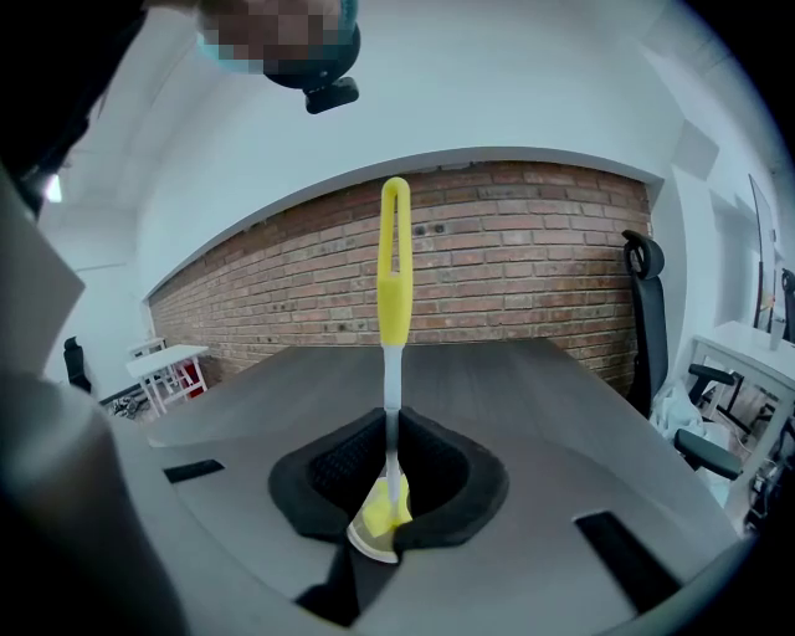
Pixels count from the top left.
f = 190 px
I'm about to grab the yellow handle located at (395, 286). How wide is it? 1.8 cm.
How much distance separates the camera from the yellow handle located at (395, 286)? 10.0 cm.
